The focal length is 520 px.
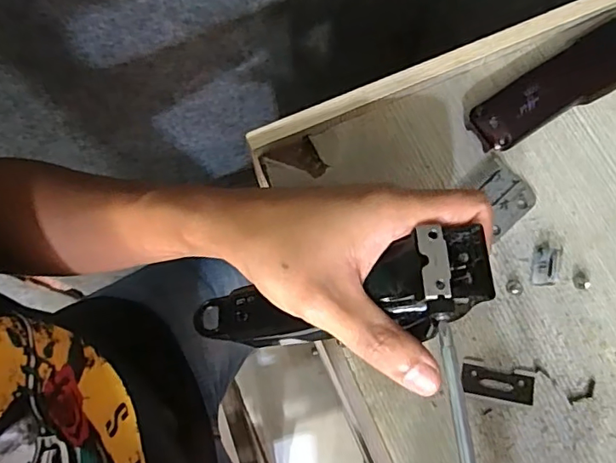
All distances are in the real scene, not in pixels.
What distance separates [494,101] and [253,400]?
0.927m

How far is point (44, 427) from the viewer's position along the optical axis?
1.001 ft

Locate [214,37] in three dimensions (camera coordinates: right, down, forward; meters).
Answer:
(-0.101, -0.211, 0.567)

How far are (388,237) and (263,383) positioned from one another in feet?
3.097

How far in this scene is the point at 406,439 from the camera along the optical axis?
11.39 inches

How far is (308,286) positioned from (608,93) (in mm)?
246

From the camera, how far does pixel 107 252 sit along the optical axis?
0.346m

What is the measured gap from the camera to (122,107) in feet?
1.971

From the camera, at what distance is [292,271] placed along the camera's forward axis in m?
0.250

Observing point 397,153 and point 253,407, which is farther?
point 253,407

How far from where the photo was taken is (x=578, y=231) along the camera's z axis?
0.319 metres

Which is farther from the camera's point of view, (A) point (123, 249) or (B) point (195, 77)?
(B) point (195, 77)

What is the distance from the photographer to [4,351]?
0.294 m

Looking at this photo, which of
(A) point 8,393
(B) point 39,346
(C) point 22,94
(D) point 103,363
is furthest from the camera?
(C) point 22,94

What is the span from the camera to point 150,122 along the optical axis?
2.151 ft

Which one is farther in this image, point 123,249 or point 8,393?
point 123,249

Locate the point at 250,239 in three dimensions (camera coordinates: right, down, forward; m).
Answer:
(-0.028, 0.004, 0.259)

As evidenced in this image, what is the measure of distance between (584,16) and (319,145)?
0.656ft

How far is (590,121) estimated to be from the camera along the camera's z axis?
0.336 meters

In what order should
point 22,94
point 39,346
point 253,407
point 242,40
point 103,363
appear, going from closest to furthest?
point 39,346, point 103,363, point 22,94, point 242,40, point 253,407

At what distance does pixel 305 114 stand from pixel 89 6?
26.3 cm

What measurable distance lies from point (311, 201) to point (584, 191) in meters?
0.183

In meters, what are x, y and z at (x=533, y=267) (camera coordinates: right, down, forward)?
(0.135, 0.022, 0.313)
